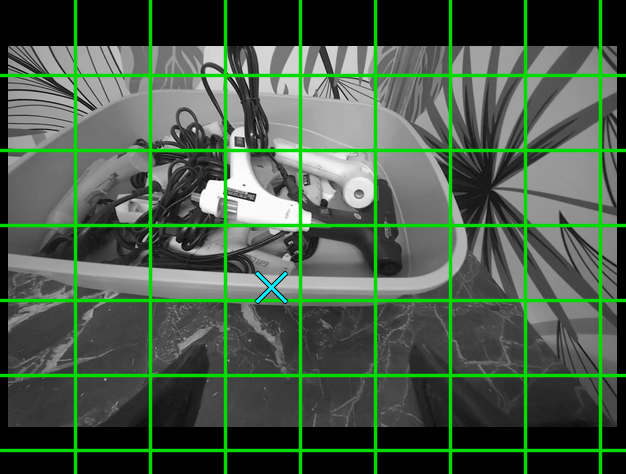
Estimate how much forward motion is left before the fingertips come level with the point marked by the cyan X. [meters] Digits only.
0.060

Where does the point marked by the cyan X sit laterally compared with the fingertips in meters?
0.027 left

